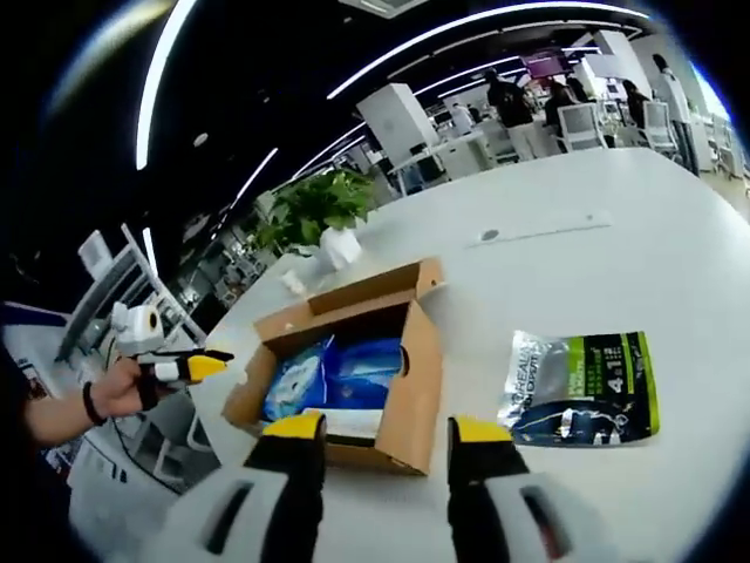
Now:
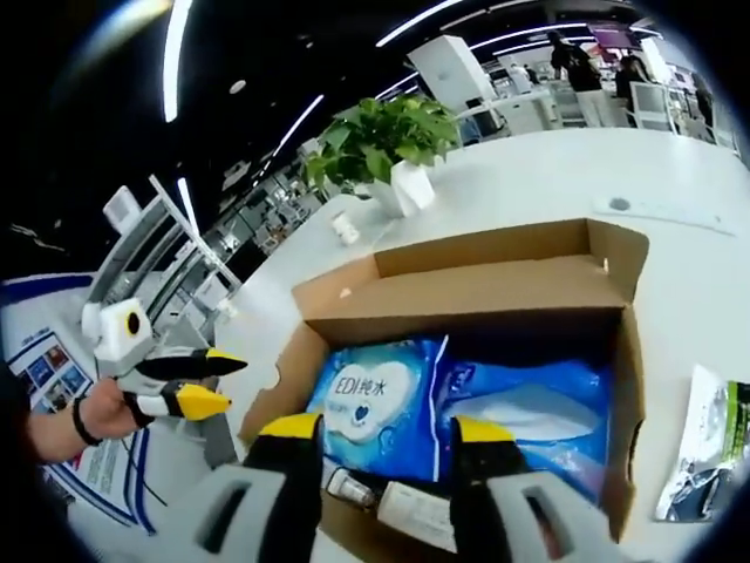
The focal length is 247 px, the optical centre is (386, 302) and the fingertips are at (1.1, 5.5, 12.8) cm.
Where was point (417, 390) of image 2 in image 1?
[320, 365]
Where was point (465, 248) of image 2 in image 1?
[360, 289]
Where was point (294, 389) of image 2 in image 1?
[258, 384]
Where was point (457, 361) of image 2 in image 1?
[341, 348]
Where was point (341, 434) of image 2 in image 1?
[284, 402]
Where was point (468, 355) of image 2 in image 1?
[347, 344]
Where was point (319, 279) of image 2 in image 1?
[272, 316]
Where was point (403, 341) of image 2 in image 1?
[315, 344]
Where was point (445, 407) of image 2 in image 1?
[337, 371]
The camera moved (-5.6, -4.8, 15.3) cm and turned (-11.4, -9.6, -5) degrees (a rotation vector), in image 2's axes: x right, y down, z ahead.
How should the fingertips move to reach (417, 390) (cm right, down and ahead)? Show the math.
Match in image 1: (320, 365)
Lens distortion: small
Corrected for the turn = (320, 365) rotated by (11.4, 9.6, 5) degrees = (361, 310)
Parallax in y = 310 - 390 = -80 px
Pixels from centre = 310 - 302 = 8 px
Depth = (focal length * move down - pixels from centre * move ahead) / parallax = (247 * (-4.8) - 8 * 15.3) / (-80) = (-1185.6 - 122.4) / (-80) = -1308 / (-80) = 16.4 cm
Right of the camera ~ 2.2 cm
Down from the camera ~ 6.2 cm
Offset = (right, down, depth) - fingertips = (2.2, 6.2, 16.4) - (1.1, 5.5, 12.8) = (1.1, 0.7, 3.6) cm
If I closed now, would that point be between the fingertips? no
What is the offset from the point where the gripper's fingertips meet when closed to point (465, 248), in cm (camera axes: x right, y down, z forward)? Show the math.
Match in image 1: (360, 289)
Lens distortion: too large to triangulate
Estimated depth ~ 28.3 cm
Right of the camera ~ 9.6 cm
Down from the camera ~ -6.5 cm
Offset = (right, down, depth) - fingertips = (9.6, -6.5, 28.3) - (1.1, 5.5, 12.8) = (8.5, -12.0, 15.5) cm
If I closed now, would that point be between the fingertips? no
